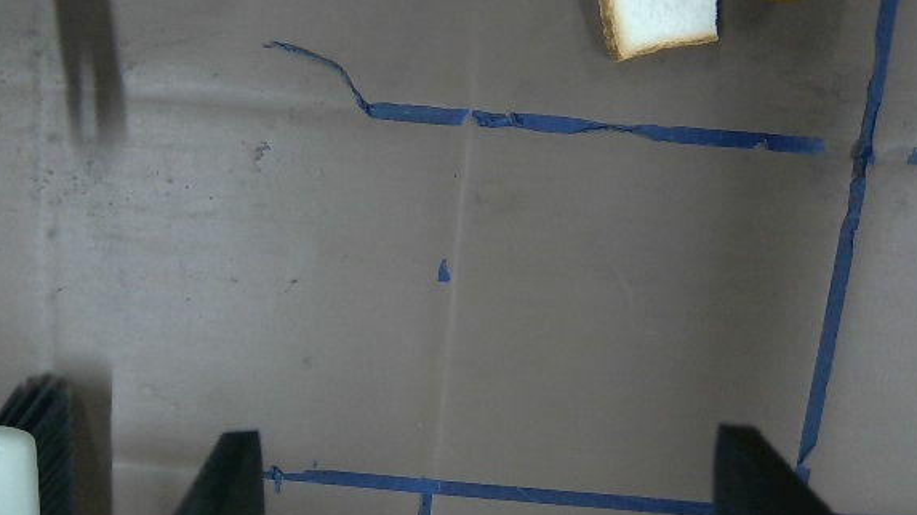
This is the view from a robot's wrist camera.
Please give the horizontal and the vertical move that line up the jaws with the brush handle near (2,453). Give it in centimeters. Just the number. Count right and up as positive.
-25.5, -12.7
